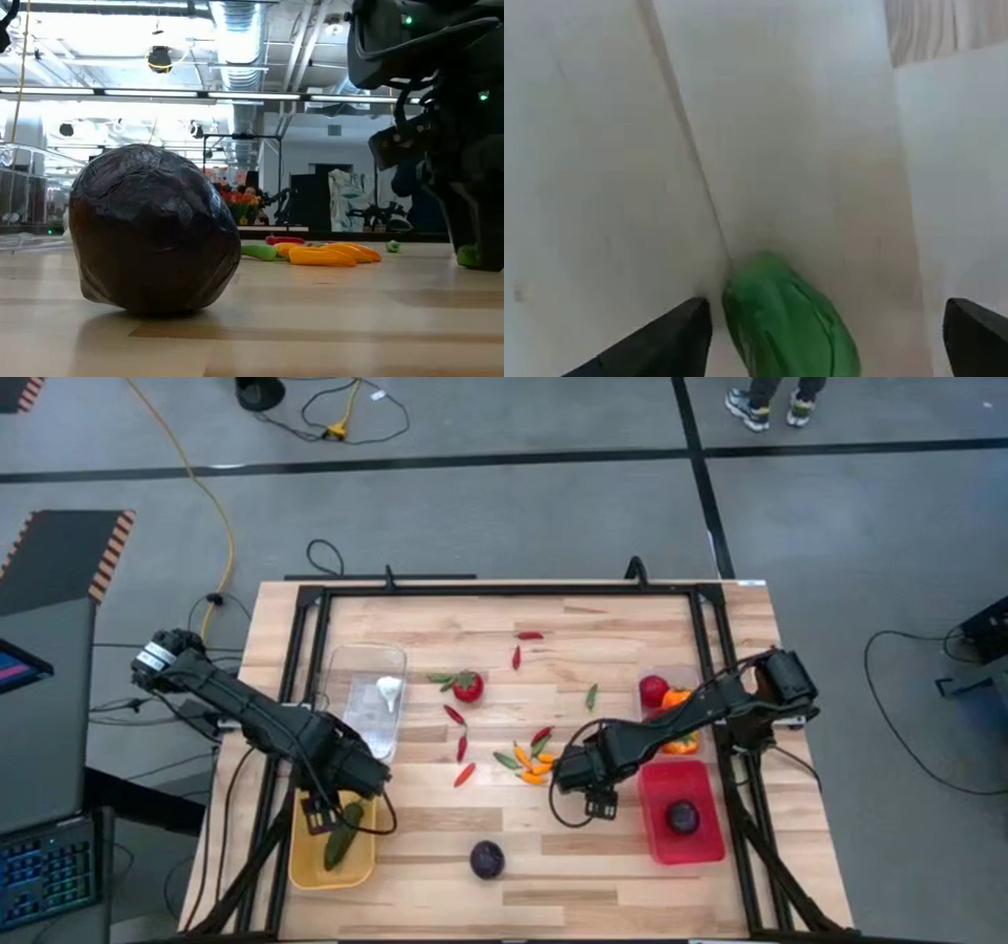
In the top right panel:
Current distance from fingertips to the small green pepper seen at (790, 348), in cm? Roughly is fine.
2 cm

